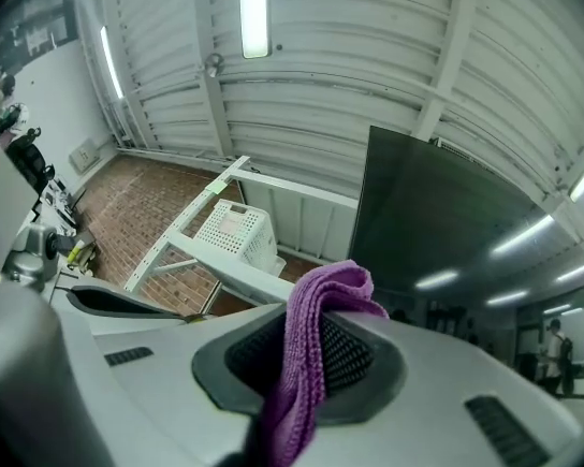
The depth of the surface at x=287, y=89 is 1.14 m.
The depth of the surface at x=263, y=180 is 0.71 m.
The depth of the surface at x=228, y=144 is 1.76 m.
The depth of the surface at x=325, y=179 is 1.77 m.
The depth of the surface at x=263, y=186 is 0.72 m.
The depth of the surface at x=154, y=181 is 1.80 m.
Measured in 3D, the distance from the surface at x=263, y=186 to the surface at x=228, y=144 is 1.50 m.
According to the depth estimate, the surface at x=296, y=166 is 1.79 m from the camera.
